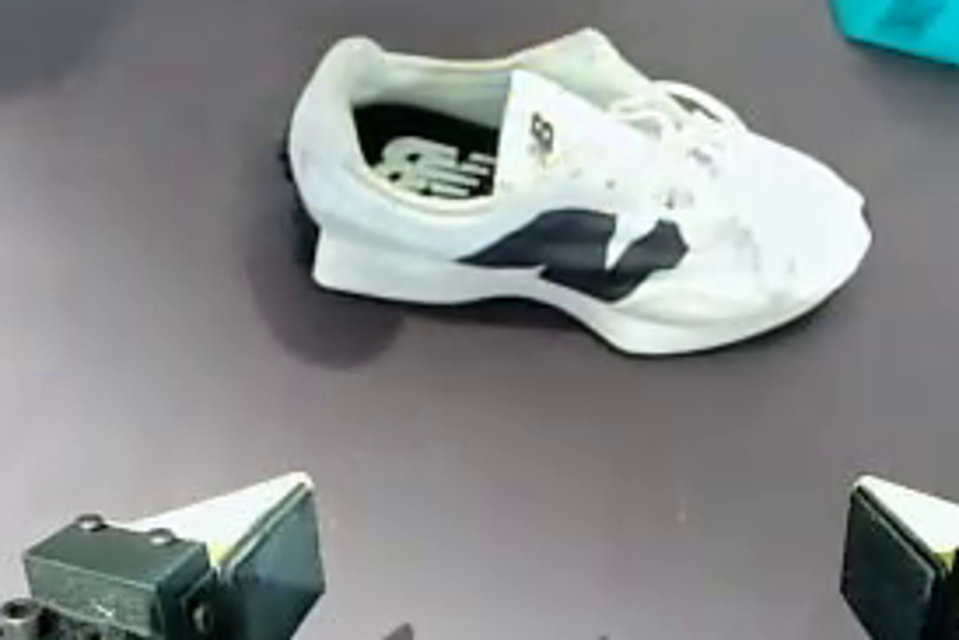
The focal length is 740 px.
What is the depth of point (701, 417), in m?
0.36
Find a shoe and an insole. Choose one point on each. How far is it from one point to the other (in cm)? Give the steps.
Shoe: pixel (586, 187), depth ≈ 29.6 cm
Insole: pixel (432, 152), depth ≈ 34.2 cm
Offset in the image plane ≈ 7.5 cm
Depth offset = 34.2 - 29.6 = 4.6 cm
Straight-line distance = √(offset in the image plane² + depth offset²) = √(7.5² + 4.6²) = 8.8 cm
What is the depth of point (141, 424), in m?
0.29
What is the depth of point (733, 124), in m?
0.35
